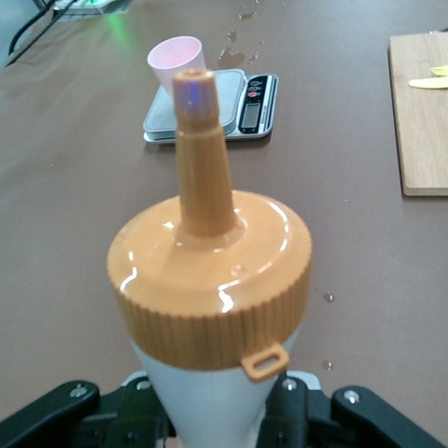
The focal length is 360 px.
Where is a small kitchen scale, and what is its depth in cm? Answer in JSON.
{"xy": [245, 97], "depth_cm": 57.0}
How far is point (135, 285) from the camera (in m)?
0.079
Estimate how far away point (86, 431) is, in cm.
10.2
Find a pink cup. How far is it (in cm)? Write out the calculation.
Position in the image: (176, 53)
Opposite edges: (156, 76), (200, 41)
Size in pixels = sqrt((200 - 156)^2 + (76 - 41)^2) = 56 px
Physical size ≈ 7.6 cm
Distance from the camera = focal length * physical size / size in pixels = 360 * 7.6 / 56 = 48.9 cm
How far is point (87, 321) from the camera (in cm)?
42.1
